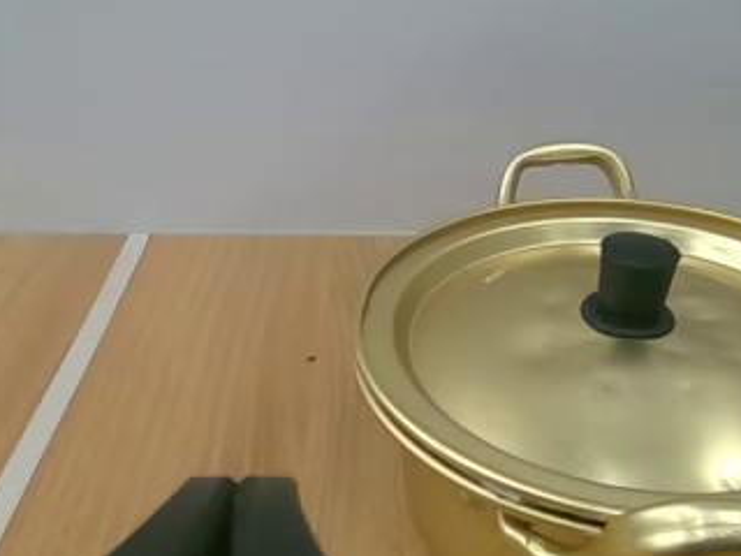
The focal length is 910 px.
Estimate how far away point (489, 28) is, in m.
0.430
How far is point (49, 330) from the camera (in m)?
0.419
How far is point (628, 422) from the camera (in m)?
0.240
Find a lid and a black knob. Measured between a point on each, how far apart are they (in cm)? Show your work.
Lid: pixel (605, 360), depth ~ 25.8 cm
Black knob: pixel (635, 267), depth ~ 25.8 cm
Gap across the image ~ 2.8 cm
Depth gap = 25.8 - 25.8 = 0.0 cm
Straight-line distance = sqrt(gap across the image**2 + depth gap**2) = sqrt(2.8**2 + 0.0**2) = 2.8 cm
